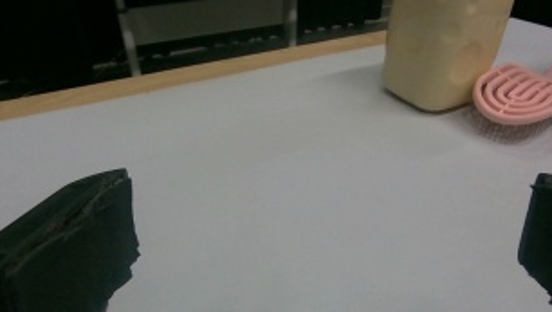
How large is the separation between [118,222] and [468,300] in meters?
0.189

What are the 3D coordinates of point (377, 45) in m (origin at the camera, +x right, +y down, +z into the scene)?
(0.153, -0.165, 0.589)

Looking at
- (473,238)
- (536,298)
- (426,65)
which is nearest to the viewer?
(536,298)

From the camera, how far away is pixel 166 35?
172.3 centimetres

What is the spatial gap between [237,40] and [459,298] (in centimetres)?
209.1

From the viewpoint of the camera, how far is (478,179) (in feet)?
0.935

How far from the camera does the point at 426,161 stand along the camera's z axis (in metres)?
0.305

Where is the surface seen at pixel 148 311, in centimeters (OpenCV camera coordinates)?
(-6.5, 7.9, 19.8)

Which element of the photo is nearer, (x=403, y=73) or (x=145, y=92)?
(x=403, y=73)

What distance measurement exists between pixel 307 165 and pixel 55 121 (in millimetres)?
234

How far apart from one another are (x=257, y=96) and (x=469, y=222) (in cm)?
23.7

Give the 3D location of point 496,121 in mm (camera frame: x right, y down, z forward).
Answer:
(185, -29, 321)

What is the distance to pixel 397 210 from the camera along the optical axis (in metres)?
0.259

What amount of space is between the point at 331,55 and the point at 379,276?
1.151 ft

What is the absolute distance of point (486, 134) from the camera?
33.8 cm

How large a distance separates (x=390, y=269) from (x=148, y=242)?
14.3 centimetres

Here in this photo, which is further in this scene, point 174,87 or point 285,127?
point 174,87

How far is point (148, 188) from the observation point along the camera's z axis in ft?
0.920

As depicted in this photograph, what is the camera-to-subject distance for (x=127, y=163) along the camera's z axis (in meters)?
0.306

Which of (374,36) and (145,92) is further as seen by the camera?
(374,36)

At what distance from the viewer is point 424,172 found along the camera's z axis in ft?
0.960

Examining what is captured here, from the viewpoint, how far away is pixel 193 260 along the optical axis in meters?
0.225

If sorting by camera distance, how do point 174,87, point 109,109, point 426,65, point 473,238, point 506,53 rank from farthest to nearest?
point 506,53, point 174,87, point 109,109, point 426,65, point 473,238
